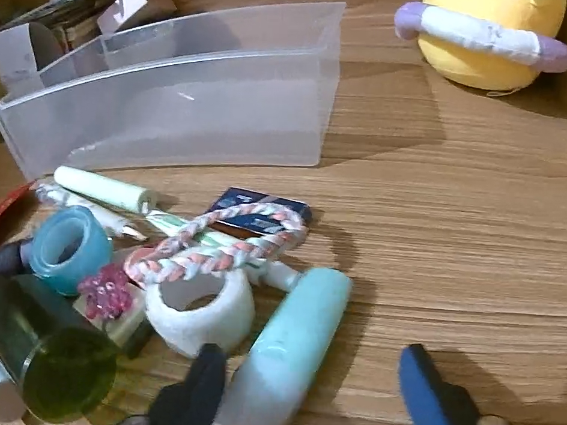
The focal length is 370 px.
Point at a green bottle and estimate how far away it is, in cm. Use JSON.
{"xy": [62, 362], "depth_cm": 10.1}
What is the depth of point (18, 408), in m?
0.11
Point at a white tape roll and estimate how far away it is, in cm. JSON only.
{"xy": [221, 322], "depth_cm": 12.0}
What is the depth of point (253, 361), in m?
0.12
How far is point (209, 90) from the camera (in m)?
0.18
